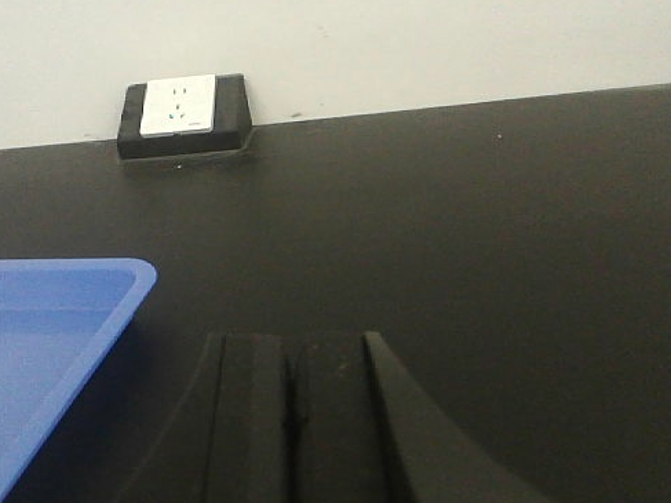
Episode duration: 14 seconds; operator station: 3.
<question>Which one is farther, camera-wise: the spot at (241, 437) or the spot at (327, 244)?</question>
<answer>The spot at (327, 244), it's more distant.</answer>
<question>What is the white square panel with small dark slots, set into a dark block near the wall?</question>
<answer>An electrical power outlet</answer>
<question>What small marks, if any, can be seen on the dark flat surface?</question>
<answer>A few tiny pale specks are visible on the dark surface.</answer>
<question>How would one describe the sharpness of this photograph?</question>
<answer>The photograph is somewhat soft and grainy, with little fine detail.</answer>
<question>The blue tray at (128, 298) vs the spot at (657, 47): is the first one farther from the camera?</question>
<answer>nope</answer>
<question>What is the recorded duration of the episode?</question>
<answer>14 seconds</answer>
